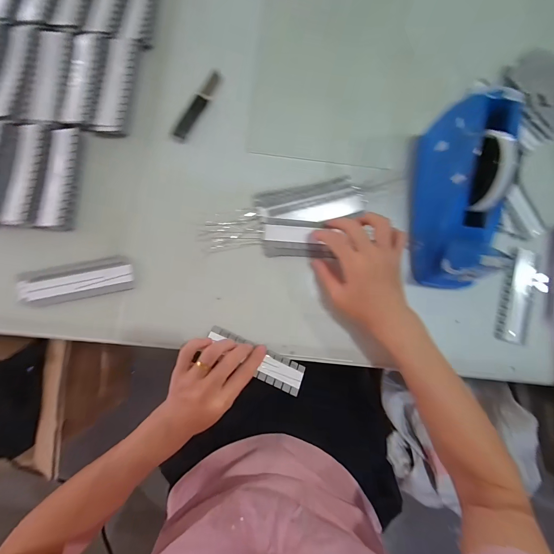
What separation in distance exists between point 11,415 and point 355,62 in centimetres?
90.7

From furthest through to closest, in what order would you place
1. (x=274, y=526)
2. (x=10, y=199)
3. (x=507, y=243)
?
(x=507, y=243)
(x=10, y=199)
(x=274, y=526)

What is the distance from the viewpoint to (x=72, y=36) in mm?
414

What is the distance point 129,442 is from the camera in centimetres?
35.9

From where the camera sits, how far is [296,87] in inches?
16.96

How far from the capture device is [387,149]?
1.367 feet

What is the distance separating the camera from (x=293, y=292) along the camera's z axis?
40.3 cm

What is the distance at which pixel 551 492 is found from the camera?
42.09 inches

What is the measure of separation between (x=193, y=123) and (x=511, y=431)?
97.5 cm

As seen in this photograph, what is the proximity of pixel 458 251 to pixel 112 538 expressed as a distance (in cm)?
135.0

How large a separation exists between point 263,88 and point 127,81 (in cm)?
18.2

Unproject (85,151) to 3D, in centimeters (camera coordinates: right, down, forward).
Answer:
(-24.4, -16.0, 39.6)

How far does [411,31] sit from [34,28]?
1.763 feet

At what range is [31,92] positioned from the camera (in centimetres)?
40.1

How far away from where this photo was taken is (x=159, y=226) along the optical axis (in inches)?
15.71

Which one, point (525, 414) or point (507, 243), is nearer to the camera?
point (507, 243)

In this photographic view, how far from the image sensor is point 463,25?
0.45m

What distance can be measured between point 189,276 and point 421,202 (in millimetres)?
315

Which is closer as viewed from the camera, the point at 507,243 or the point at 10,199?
the point at 10,199

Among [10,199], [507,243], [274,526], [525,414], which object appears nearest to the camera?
[274,526]

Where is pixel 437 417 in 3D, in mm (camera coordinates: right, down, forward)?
(181, 158, 348)

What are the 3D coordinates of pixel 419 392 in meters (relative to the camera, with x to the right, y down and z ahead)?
(0.163, 0.132, 0.354)

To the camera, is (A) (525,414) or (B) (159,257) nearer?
(B) (159,257)
